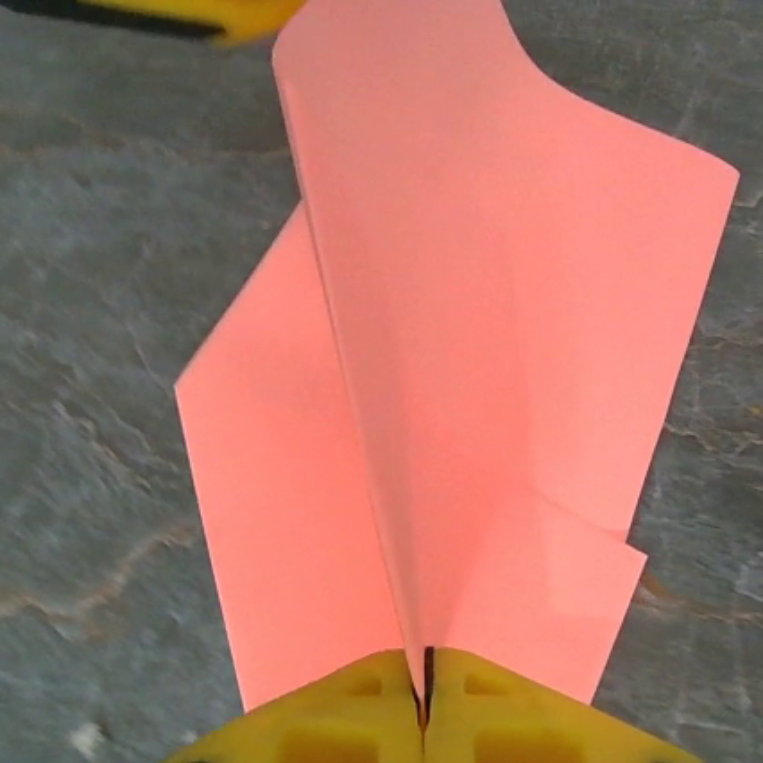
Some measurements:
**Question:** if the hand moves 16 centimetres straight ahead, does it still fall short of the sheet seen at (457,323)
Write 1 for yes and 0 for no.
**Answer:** 0

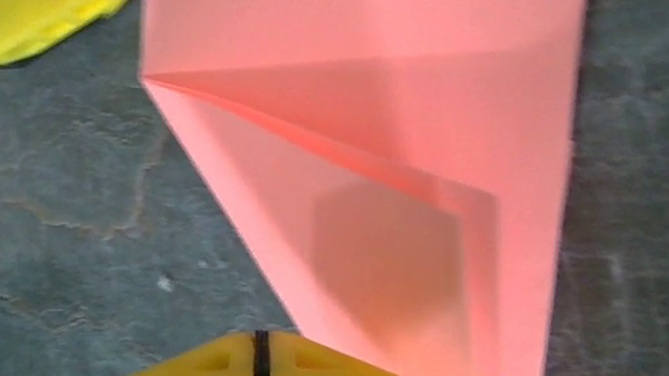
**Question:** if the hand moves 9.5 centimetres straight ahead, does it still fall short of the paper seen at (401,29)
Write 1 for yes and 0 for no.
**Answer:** 0

